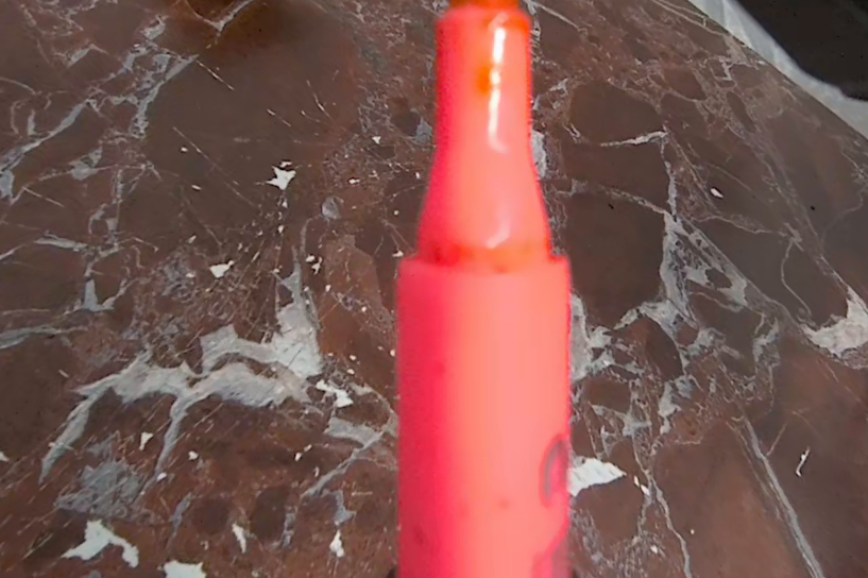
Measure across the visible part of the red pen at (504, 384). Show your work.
Real span ≈ 1.4 cm
Edge pixels: (400, 384), (568, 384)
Apparent span = 568 − 400 = 168 px
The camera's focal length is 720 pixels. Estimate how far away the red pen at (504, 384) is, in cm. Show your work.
Depth = focal length × real span / apparent span = 720 × 1.4 / 168 = 6.0 cm
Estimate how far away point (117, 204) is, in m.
0.248
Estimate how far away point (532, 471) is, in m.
0.056
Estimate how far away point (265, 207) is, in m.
0.273
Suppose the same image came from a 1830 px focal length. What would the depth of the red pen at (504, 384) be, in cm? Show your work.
Depth = focal length × real span / apparent span = 1830 × 1.4 / 168 = 15.2 cm
